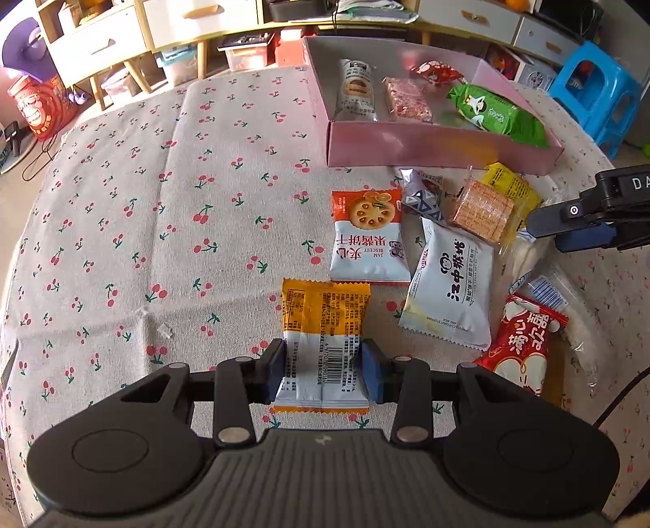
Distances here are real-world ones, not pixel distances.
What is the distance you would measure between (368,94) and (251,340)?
22.7 centimetres

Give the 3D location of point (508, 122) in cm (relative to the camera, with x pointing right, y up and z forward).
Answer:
(16.5, 13.7, 20.5)

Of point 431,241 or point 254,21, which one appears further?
point 254,21

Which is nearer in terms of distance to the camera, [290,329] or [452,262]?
[290,329]

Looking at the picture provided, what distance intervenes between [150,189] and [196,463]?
238 mm

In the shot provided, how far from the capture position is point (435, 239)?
0.185 m

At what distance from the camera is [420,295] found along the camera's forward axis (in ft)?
0.569

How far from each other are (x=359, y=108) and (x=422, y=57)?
0.606 feet

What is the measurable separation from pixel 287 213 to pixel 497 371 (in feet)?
0.562

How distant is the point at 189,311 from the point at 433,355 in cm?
15.1

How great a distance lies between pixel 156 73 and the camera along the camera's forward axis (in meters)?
0.849

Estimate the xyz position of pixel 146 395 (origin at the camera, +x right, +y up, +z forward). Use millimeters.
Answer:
(-53, -36, 75)

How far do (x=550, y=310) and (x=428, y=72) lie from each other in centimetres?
29.7

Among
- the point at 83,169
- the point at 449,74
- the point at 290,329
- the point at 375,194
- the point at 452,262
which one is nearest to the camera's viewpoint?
the point at 290,329

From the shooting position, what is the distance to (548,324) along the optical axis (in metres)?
0.152

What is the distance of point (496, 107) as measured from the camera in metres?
0.216

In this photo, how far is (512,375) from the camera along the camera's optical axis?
0.142 meters

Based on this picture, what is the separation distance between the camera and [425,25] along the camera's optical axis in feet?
2.473

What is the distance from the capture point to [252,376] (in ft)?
0.325

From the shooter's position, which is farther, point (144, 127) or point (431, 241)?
point (144, 127)

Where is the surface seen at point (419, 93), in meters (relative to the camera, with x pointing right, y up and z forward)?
(0.093, 0.177, 0.244)

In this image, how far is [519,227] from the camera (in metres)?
0.193

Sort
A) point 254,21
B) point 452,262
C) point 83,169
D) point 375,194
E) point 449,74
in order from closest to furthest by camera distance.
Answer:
point 452,262
point 375,194
point 83,169
point 449,74
point 254,21
